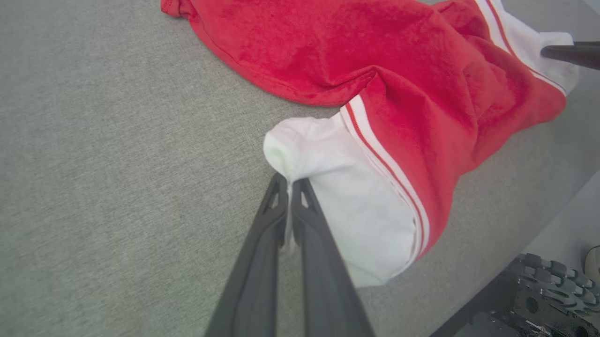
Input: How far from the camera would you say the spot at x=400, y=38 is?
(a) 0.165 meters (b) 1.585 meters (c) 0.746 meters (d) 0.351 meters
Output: a
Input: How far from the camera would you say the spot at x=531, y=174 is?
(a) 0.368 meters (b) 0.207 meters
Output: b
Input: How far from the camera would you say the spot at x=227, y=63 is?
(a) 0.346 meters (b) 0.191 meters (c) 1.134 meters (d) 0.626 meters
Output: b
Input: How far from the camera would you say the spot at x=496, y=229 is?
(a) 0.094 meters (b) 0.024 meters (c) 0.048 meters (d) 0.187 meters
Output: d
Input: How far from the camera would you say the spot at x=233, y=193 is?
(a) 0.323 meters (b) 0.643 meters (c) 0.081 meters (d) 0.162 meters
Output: d
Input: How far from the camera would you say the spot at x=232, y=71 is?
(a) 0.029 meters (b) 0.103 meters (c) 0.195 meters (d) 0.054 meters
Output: c
